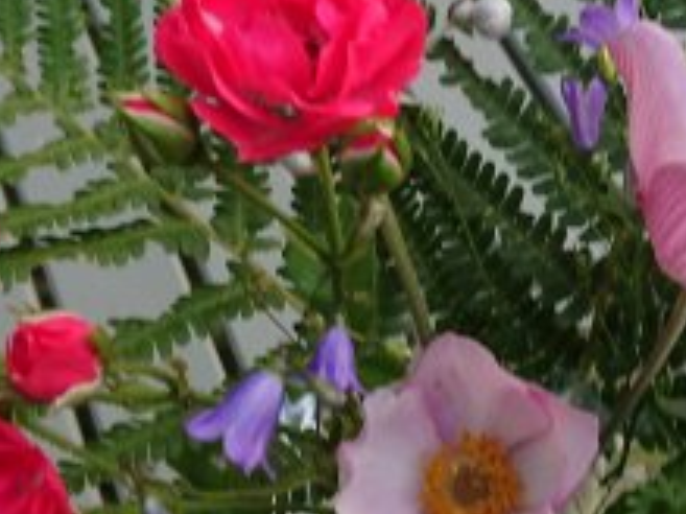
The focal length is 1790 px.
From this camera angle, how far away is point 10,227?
2.01 ft

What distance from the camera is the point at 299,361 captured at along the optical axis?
0.53 metres

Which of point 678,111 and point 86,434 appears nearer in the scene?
point 678,111

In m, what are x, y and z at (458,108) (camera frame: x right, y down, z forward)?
(0.07, -0.09, 1.12)

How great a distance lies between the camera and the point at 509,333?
59cm

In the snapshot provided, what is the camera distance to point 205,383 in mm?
1015

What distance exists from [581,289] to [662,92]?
0.15m

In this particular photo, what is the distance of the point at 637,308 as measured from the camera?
57cm

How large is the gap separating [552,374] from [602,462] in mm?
35

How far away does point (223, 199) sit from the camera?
68cm

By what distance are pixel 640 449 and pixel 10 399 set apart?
8.8 inches

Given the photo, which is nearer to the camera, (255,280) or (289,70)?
(289,70)

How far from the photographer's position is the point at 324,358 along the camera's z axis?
50 cm

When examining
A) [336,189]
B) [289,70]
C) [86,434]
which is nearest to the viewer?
[289,70]

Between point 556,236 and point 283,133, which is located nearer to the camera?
point 283,133

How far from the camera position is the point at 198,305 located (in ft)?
2.09

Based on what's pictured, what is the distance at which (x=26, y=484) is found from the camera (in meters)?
0.46

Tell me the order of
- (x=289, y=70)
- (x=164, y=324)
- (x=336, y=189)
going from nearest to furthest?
(x=289, y=70) < (x=336, y=189) < (x=164, y=324)

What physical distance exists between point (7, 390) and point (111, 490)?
20 cm

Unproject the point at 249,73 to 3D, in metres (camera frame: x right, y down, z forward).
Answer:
(-0.02, -0.04, 0.44)

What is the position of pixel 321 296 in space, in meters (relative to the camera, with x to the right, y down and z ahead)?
(-0.01, 0.01, 0.60)

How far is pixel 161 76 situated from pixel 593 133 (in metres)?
0.34

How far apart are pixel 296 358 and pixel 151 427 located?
59mm
